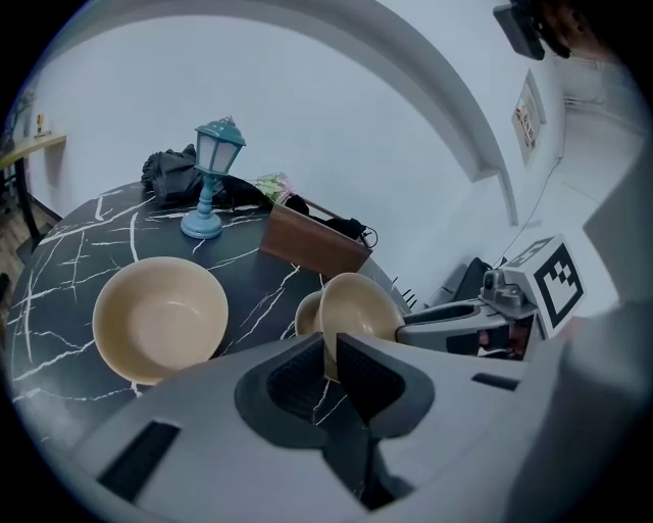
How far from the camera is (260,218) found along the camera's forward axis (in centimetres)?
36.6

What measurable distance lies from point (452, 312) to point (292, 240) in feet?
0.849

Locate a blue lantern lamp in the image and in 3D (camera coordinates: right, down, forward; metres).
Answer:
(208, 178), at (-0.184, -0.124, 0.182)

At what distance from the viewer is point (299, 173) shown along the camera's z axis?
521mm

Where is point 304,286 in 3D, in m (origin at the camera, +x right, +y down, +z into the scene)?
(-0.043, 0.047, 0.262)

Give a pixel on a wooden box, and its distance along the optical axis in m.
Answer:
(311,237), 0.265 m

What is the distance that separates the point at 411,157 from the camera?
0.548m

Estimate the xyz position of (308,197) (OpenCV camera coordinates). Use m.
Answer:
(-0.082, -0.245, 0.582)

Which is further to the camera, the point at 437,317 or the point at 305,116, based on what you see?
the point at 305,116

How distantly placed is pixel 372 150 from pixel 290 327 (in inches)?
25.49

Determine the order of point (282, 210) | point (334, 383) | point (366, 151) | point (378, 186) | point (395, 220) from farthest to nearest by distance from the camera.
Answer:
point (395, 220), point (378, 186), point (366, 151), point (282, 210), point (334, 383)

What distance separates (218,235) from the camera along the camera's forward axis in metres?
0.242

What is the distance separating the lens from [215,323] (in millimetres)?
115

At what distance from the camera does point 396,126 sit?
0.463m

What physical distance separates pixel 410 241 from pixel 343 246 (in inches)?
27.37

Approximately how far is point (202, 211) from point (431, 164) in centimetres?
86.1

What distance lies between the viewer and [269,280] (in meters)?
0.232

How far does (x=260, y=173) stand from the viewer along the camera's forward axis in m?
0.493

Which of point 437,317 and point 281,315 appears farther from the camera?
point 281,315
